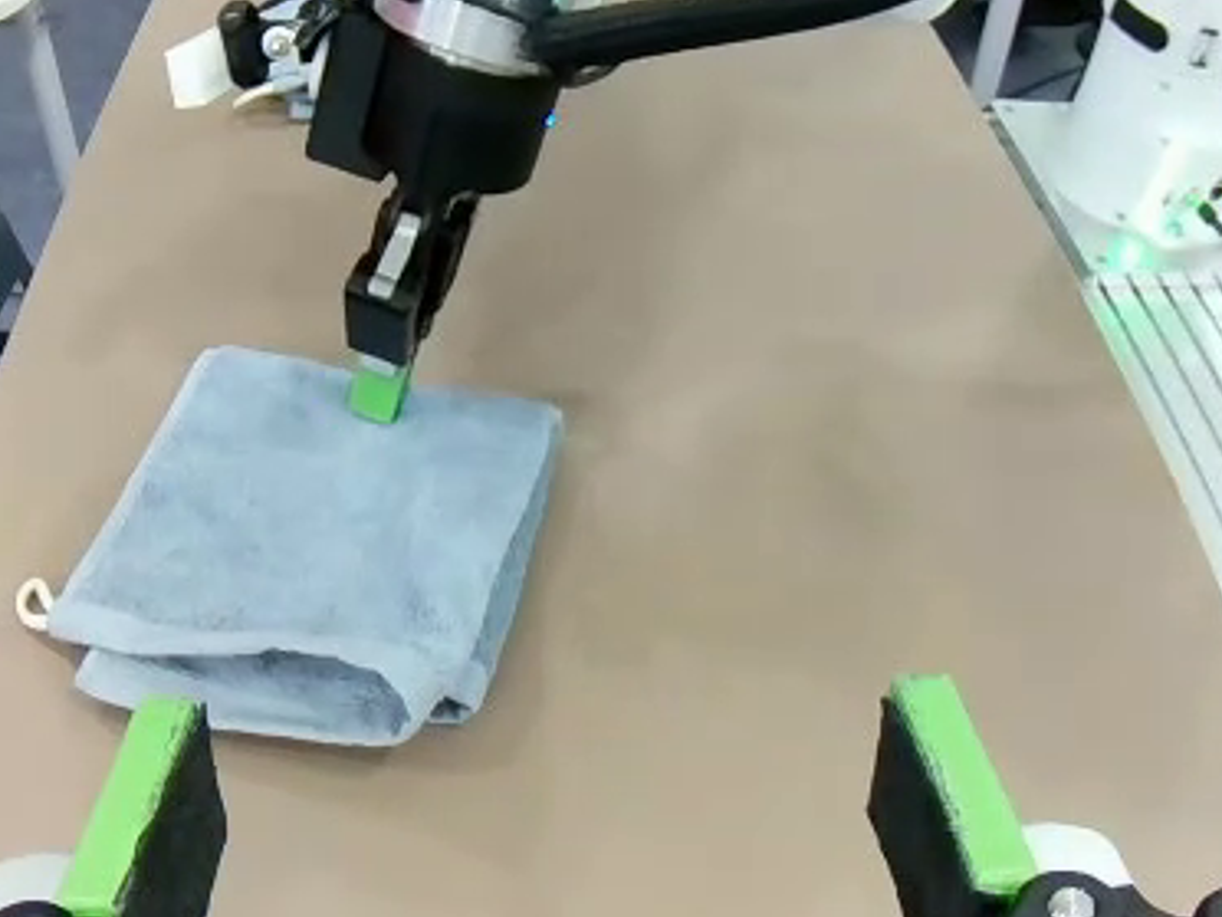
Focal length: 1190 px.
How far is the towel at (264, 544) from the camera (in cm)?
52.1
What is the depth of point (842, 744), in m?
0.45
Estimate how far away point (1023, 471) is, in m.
0.55
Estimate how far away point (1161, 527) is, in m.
0.52
